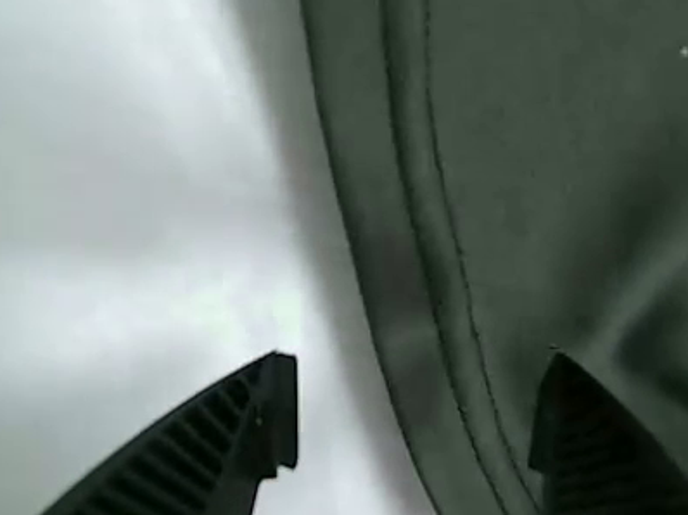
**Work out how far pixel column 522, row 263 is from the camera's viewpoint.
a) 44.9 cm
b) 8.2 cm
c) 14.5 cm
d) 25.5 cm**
c) 14.5 cm

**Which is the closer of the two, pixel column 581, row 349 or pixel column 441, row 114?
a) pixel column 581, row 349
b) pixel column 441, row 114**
b) pixel column 441, row 114

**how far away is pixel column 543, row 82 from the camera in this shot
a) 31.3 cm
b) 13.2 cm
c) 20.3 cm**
b) 13.2 cm

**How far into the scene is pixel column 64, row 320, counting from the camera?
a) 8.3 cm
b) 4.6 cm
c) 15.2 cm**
c) 15.2 cm

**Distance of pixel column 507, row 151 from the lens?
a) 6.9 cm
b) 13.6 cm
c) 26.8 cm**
b) 13.6 cm

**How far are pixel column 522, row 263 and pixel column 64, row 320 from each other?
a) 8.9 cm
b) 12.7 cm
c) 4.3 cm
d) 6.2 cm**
a) 8.9 cm

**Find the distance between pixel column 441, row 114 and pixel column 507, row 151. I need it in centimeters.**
1.3 cm

